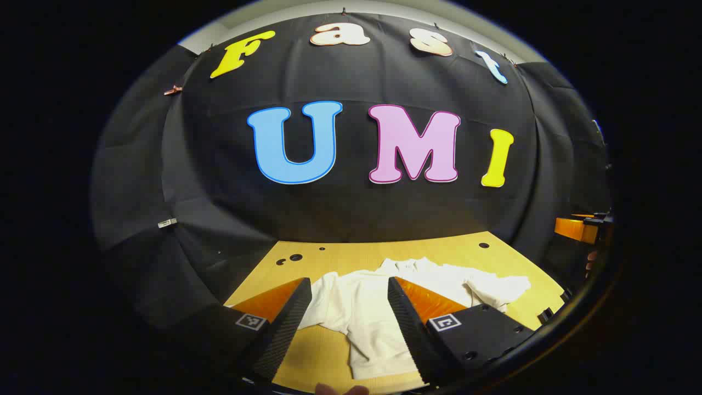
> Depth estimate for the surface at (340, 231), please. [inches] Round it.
That's 29 in.
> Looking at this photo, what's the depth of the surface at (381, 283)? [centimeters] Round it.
That's 49 cm.
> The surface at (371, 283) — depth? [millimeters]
It's 489 mm away.
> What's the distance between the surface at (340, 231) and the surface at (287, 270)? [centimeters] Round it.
Around 29 cm.
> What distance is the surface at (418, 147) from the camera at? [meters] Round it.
Depth: 0.54 m.
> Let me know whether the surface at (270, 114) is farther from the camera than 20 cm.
yes
